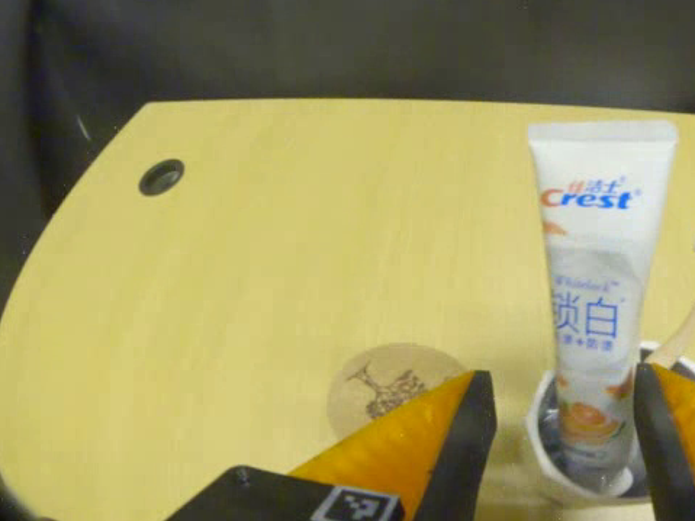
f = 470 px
How far does the surface at (475, 124) lie from the point of view of this shot?

~0.435 meters

Of the surface at (382, 280) and the surface at (562, 513), which has the smaller depth?

the surface at (562, 513)

Can you tell how far the surface at (388, 382) is from the camera?

~0.291 meters

which is nearer, the surface at (620, 472) or the surface at (655, 325)

the surface at (620, 472)

how far away is the surface at (327, 199) from the camera in this shot

~0.413 meters

